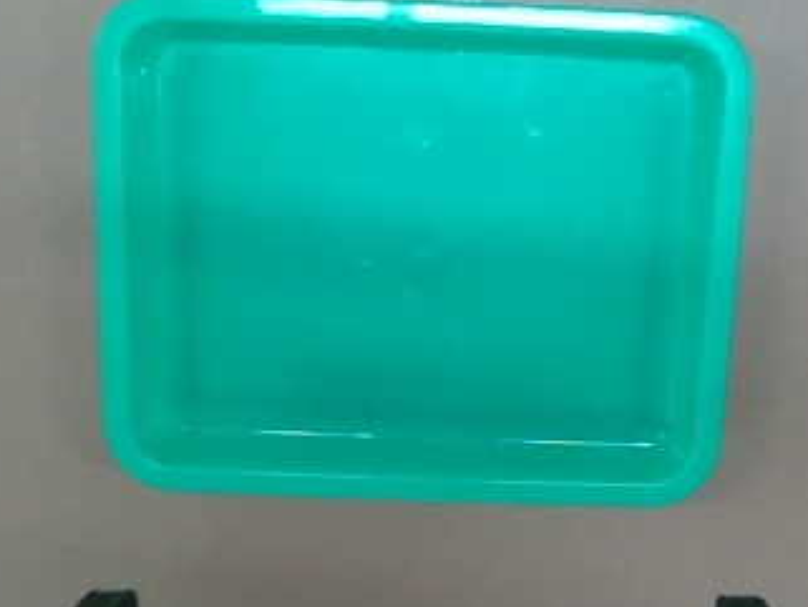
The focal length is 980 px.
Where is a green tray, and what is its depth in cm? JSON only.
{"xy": [419, 243], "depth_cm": 53.5}
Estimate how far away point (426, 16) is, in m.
0.48
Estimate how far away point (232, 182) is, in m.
0.53
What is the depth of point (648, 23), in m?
0.49
